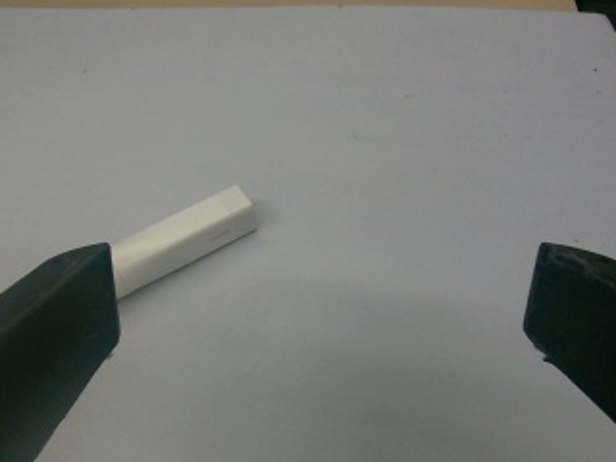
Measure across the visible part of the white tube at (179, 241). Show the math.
Real size ≈ 2.3 cm
Edges: (168, 219), (190, 262)
Size in pixels = sqrt((190 - 168)^2 + (262 - 219)^2) = 48 px
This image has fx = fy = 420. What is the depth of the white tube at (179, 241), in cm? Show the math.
Distance from the camera = focal length * real size / size in pixels = 420 * 2.3 / 48 = 20.1 cm
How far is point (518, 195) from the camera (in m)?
0.213
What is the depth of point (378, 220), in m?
0.212
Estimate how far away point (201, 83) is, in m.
0.303
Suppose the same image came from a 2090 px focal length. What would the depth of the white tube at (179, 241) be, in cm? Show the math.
Distance from the camera = focal length * real size / size in pixels = 2090 * 2.3 / 48 = 100.1 cm
